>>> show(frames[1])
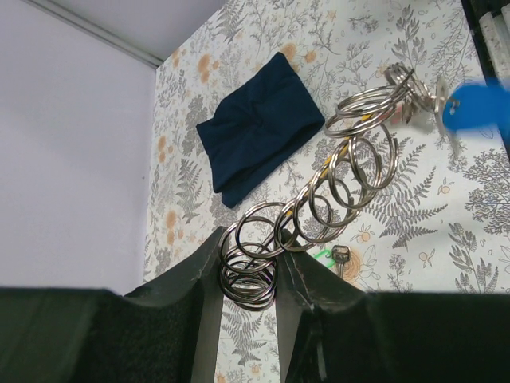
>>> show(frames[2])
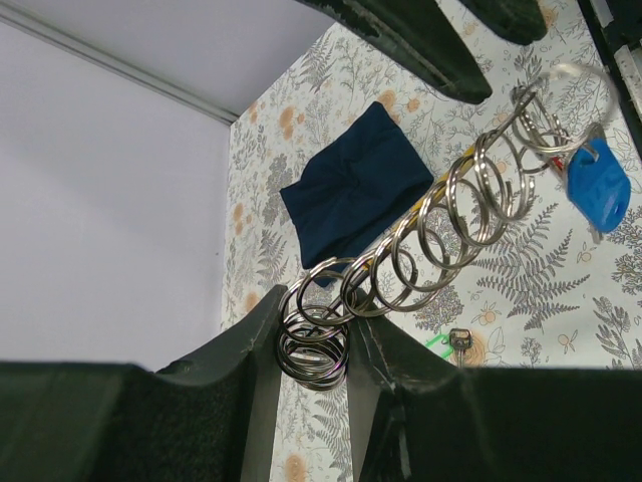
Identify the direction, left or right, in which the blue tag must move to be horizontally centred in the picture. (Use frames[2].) left
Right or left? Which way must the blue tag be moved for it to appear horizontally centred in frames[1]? left
